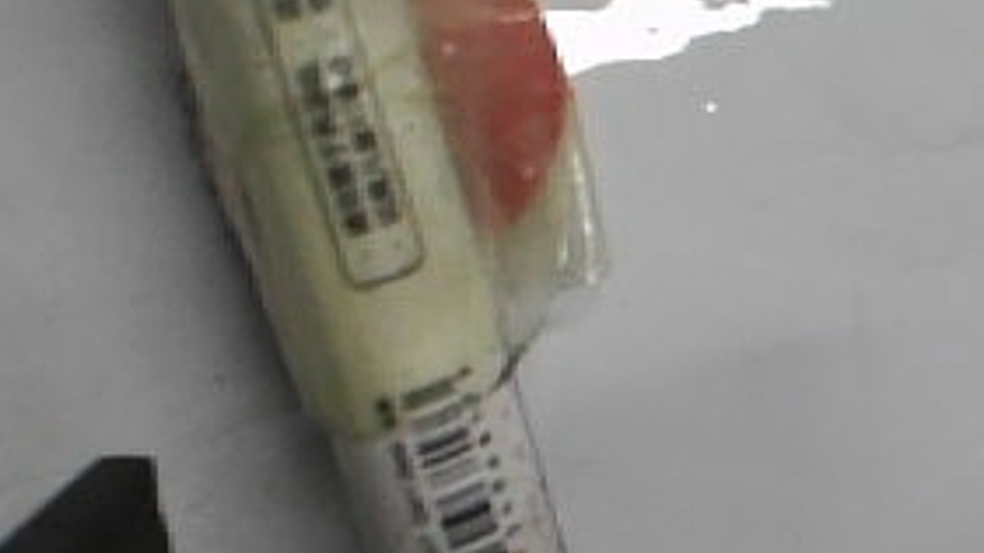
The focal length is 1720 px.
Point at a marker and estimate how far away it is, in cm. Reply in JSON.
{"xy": [327, 131], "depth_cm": 12.4}
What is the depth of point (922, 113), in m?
0.16
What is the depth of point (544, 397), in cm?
15.2
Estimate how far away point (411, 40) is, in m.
0.13
